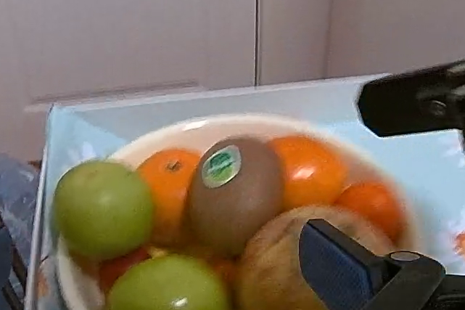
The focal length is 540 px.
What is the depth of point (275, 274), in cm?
21.3
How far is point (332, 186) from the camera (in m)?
0.30
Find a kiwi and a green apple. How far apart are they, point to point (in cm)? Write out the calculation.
Kiwi: at (236, 185), depth ≈ 26.2 cm
Green apple: at (168, 306), depth ≈ 22.8 cm
Gap across the image ≈ 6.0 cm
Depth gap = 26.2 − 22.8 = 3.4 cm
Straight-line distance = √(gap across the image² + depth gap²) = √(6.0² + 3.4²) = 6.9 cm
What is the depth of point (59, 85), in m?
1.40
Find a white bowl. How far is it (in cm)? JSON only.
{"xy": [83, 296], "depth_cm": 26.4}
